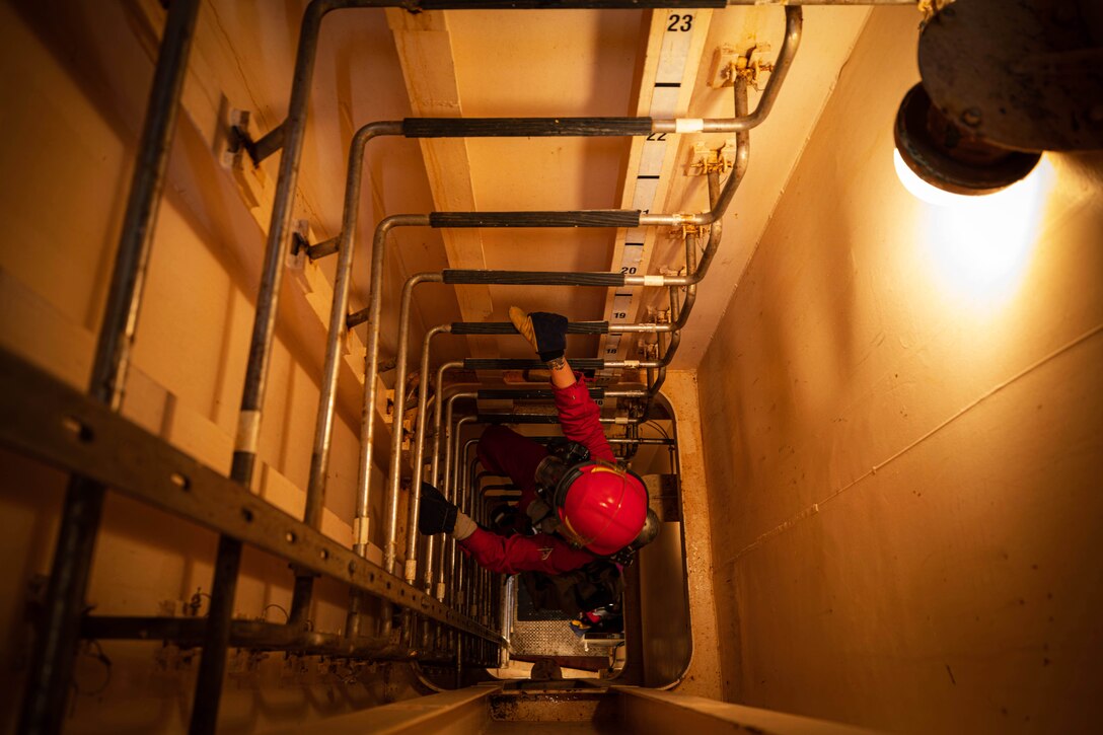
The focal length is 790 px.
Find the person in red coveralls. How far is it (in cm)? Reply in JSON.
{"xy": [553, 483], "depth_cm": 226.7}
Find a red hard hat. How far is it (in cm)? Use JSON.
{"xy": [604, 508], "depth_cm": 207.9}
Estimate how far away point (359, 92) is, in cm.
178.3
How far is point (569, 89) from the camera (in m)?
1.77
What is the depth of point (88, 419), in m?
0.80
